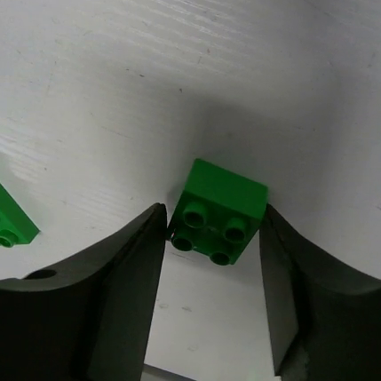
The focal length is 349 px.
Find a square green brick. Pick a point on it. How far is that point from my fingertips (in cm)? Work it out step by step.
Where the fingertips would meet: pixel (212, 212), depth ≈ 14.9 cm
Square green brick: pixel (218, 208), depth ≈ 12.6 cm
Ahead = object depth − fingertip depth = 12.6 − 14.9 = -2.3 cm
Right of the fingertips ≈ 0.3 cm
Down from the fingertips ≈ -0.4 cm
Straight-line distance = √(ahead² + right² + down²) = √((-2.3)² + 0.3² + (-0.4)²) = 2.4 cm
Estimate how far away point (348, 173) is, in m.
0.129
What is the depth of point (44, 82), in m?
0.127
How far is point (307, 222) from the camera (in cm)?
14.8
